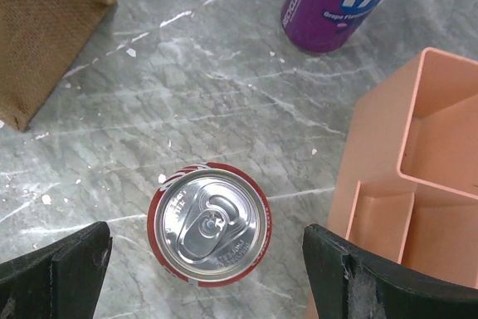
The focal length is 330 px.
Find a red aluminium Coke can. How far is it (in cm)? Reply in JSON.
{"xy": [209, 214], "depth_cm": 15.6}
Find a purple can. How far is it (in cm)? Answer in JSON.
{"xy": [320, 21], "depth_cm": 23.9}
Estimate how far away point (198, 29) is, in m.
0.283
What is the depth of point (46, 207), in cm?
26.3
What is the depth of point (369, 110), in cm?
25.3
